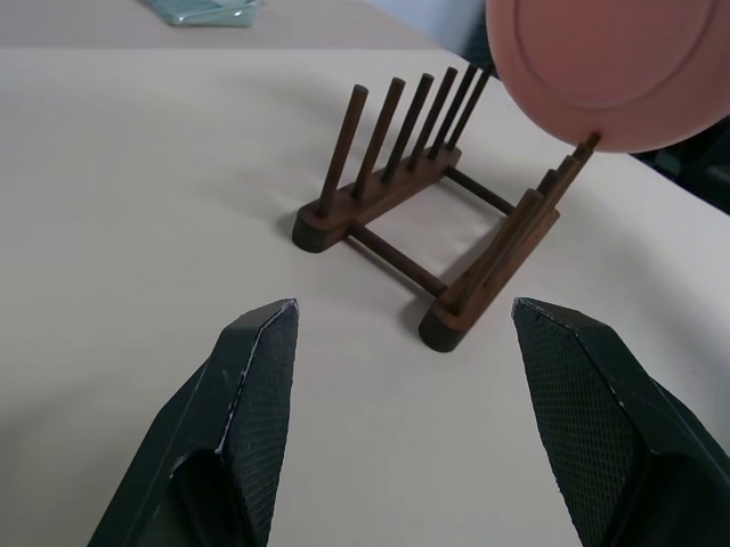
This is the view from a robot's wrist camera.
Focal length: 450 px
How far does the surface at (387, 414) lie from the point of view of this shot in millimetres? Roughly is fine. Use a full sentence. The surface at (387, 414) sits 194 mm from the camera.
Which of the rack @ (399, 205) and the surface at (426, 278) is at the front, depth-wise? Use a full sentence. Checking the rack @ (399, 205) against the surface at (426, 278), the one with less depth is the surface at (426, 278).
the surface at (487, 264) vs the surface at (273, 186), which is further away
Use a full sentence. In terms of distance to the camera, between the surface at (487, 264) and the surface at (273, 186) the larger belongs to the surface at (273, 186).
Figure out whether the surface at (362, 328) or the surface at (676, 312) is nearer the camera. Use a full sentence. Of the surface at (676, 312) and the surface at (362, 328), the camera is closer to the surface at (362, 328).
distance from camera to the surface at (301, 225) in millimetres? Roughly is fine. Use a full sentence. The camera depth at the surface at (301, 225) is 251 mm.
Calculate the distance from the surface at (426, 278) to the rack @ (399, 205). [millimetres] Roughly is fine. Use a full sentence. The distance of the surface at (426, 278) from the rack @ (399, 205) is about 90 mm.
